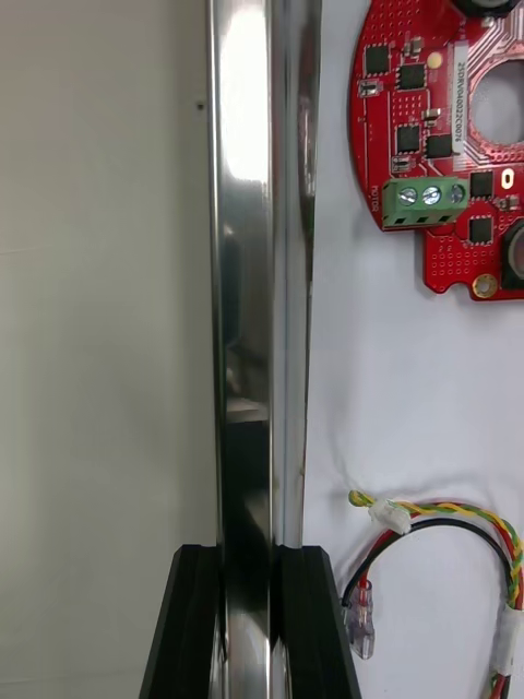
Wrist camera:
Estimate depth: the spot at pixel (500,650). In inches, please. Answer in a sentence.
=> The image puts the spot at pixel (500,650) at a depth of 6 inches.
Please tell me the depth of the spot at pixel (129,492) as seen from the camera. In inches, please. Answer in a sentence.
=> The z-distance from the camera to the spot at pixel (129,492) is 5 inches.
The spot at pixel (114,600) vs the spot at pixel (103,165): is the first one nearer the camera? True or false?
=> false
